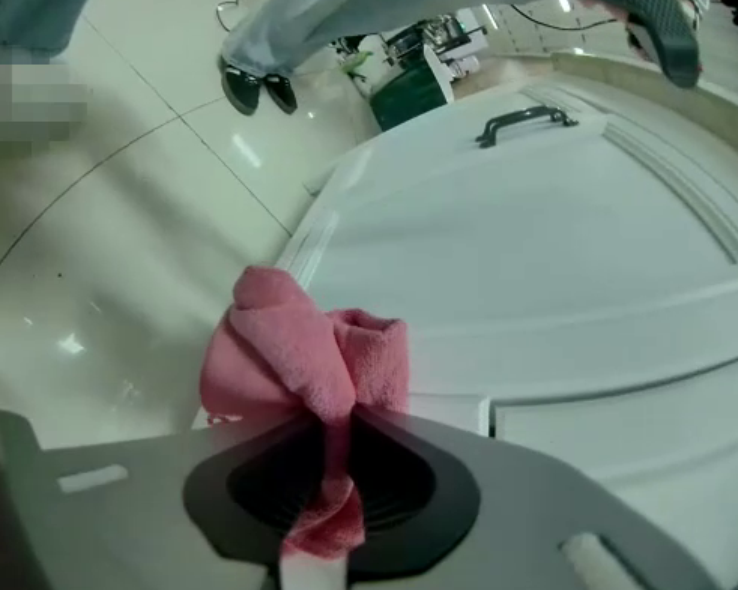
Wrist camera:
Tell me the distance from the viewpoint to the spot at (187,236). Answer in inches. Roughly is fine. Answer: In this image, the depth of the spot at (187,236) is roughly 13in.
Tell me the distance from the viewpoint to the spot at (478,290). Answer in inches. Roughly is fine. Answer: In this image, the depth of the spot at (478,290) is roughly 5in.
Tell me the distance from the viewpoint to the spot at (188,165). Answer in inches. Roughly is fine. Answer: In this image, the depth of the spot at (188,165) is roughly 13in.
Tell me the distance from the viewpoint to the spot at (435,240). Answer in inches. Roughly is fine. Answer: In this image, the depth of the spot at (435,240) is roughly 7in.
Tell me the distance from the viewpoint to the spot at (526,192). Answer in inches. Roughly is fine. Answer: In this image, the depth of the spot at (526,192) is roughly 6in.
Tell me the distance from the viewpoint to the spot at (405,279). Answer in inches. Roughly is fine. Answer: In this image, the depth of the spot at (405,279) is roughly 7in.
